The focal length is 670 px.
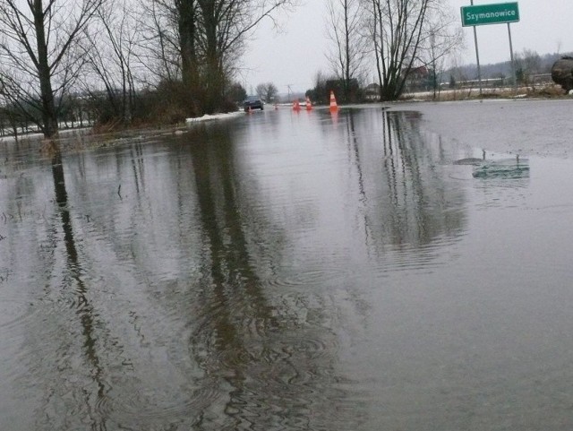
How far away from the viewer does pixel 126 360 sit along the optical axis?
306 centimetres

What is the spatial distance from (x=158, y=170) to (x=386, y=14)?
42.7 meters

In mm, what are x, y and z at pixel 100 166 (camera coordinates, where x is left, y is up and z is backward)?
(3503, 929, -12625)

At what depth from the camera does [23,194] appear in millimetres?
9234

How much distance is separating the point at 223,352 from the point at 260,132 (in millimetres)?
17829

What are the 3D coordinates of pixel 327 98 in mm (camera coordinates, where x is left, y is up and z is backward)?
(-4061, 11693, -66750)

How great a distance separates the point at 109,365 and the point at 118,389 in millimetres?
278

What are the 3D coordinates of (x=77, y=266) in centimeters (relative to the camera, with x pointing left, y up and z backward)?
(152, -37, -486)

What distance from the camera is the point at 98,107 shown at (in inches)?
1500

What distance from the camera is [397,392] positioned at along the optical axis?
2.56 meters

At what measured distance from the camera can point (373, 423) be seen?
2.36m

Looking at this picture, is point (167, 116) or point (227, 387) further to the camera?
point (167, 116)

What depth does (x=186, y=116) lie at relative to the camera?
112 feet

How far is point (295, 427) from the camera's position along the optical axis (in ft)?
7.77

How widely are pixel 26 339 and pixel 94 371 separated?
69cm

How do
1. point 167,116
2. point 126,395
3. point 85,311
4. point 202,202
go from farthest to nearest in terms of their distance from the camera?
1. point 167,116
2. point 202,202
3. point 85,311
4. point 126,395

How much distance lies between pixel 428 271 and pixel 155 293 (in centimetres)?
165

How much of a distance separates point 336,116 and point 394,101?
19.8 m

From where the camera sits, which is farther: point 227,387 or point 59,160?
point 59,160

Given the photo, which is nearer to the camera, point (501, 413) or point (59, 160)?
point (501, 413)

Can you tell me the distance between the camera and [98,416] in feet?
8.39

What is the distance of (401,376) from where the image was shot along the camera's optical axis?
8.77 ft

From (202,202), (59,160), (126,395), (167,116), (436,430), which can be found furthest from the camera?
(167,116)
